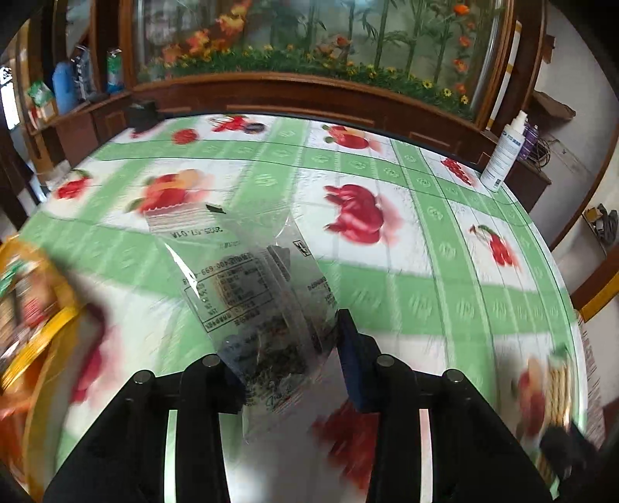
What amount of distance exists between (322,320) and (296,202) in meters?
0.15

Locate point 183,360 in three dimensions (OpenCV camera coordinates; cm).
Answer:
(-7.1, 6.7, 12.7)

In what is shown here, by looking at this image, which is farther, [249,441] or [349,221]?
[349,221]

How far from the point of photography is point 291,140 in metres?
0.32

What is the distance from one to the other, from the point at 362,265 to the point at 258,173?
0.15m

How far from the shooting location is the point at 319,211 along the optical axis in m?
0.22

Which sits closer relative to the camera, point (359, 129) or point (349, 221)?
point (349, 221)

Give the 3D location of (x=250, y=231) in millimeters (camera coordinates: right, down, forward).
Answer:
(-21, -10, 106)

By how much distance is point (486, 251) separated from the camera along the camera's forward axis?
21.7 cm

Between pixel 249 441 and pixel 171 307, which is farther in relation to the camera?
pixel 171 307

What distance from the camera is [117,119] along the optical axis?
2.695 ft

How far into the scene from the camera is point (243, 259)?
0.09m

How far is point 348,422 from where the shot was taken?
0.11 metres

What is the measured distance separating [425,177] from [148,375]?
1.203 feet

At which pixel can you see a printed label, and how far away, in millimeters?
[240,286], 89 millimeters

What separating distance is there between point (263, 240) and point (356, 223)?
132 mm

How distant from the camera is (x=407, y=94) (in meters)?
0.81

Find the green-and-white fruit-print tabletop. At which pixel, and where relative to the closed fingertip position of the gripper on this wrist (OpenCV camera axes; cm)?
(426, 279), offset (11.2, -1.2, 5.4)

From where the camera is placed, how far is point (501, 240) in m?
0.24
